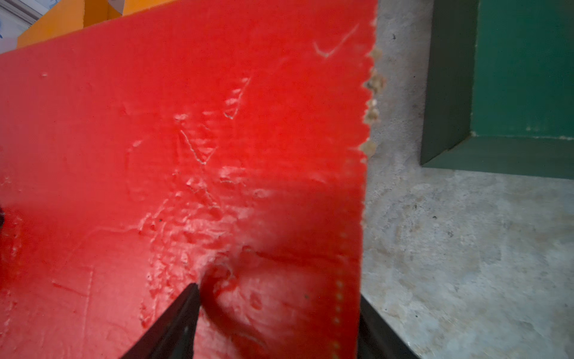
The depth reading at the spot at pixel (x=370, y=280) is 0.252 meters.
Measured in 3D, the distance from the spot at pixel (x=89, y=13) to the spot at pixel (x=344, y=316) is 0.603 meters.
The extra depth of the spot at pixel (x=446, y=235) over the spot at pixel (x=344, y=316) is 0.159 meters.
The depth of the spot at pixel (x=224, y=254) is 0.092 meters.
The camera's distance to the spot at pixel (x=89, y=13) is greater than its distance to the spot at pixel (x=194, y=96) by 0.298 meters.
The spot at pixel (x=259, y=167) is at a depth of 0.082 meters.
